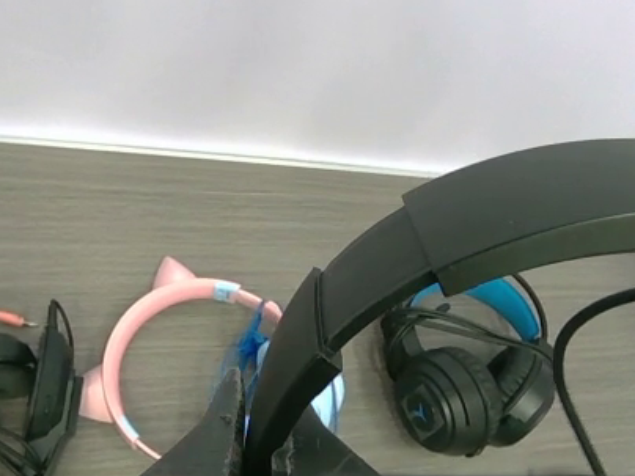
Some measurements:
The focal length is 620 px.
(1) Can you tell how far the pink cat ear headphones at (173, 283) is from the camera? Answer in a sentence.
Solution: The pink cat ear headphones at (173, 283) sit about 22 inches away.
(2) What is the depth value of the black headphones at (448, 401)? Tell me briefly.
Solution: About 21 inches.
